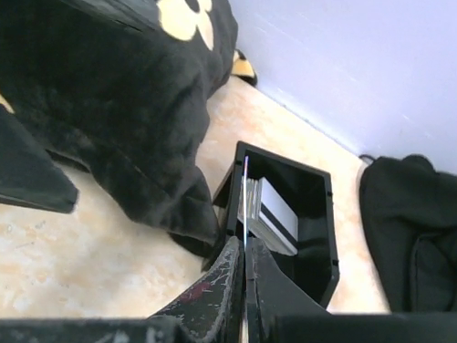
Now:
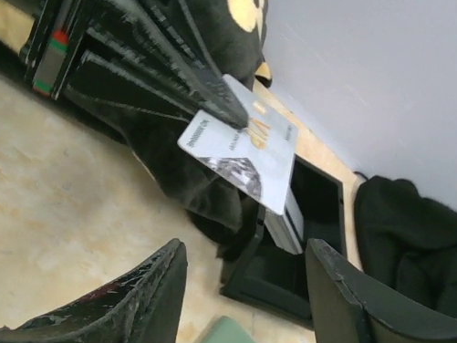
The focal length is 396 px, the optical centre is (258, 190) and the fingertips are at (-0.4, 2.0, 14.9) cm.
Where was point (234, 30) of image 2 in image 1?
[168, 42]
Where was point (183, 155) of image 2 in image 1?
[141, 177]
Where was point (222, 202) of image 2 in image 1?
[193, 216]
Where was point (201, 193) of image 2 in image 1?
[171, 211]
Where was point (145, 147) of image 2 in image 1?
[104, 175]
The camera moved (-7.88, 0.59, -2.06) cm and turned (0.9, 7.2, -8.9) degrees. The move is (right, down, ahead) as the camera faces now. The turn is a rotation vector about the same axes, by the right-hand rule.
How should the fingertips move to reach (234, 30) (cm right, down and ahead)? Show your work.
In image 1: (168, 42)
Lens distortion: small
With the camera's turn undone = (168, 42) rotated by (-0.9, -7.2, 8.9) degrees = (139, 28)
Shift in x = 139 - 234 = -95 px
Pixels from centre = 139 - 258 = -119 px
Depth = (focal length * move right - pixels from centre * move ahead) / shift = (396 * (-7.88) - (-119) * (-2.06)) / (-95) = (-3120.48 - 245.14) / (-95) = -3365.62 / (-95) = 35.4 cm
Right of the camera = (x - centre x) * depth / focal length = (234 - 258) * 35.4 / 396 = -2.1 cm
Down from the camera = (y - centre y) * depth / focal length = (30 - 190) * 35.4 / 396 = -14.3 cm
From the fingertips = (right, down, depth) - fingertips = (-2.1, -14.3, 35.4) - (-0.4, 2.0, 14.9) = (-1.7, -16.3, 20.5) cm
Between the fingers? no
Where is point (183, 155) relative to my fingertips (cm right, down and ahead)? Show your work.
In image 1: (141, 177)
Lens distortion: small
With the camera's turn undone = (141, 177) rotated by (-0.9, -7.2, 8.9) degrees = (88, 160)
Shift in x = 88 - 183 = -95 px
Pixels from centre = 88 - 258 = -170 px
Depth = (focal length * move right - pixels from centre * move ahead) / shift = (396 * (-7.88) - (-170) * (-2.06)) / (-95) = (-3120.48 - 350.2) / (-95) = -3470.68 / (-95) = 36.5 cm
Right of the camera = (x - centre x) * depth / focal length = (183 - 258) * 36.5 / 396 = -6.9 cm
Down from the camera = (y - centre y) * depth / focal length = (155 - 190) * 36.5 / 396 = -3.2 cm
From the fingertips = (right, down, depth) - fingertips = (-6.9, -3.2, 36.5) - (-0.4, 2.0, 14.9) = (-6.5, -5.2, 21.6) cm
Between the fingers? no
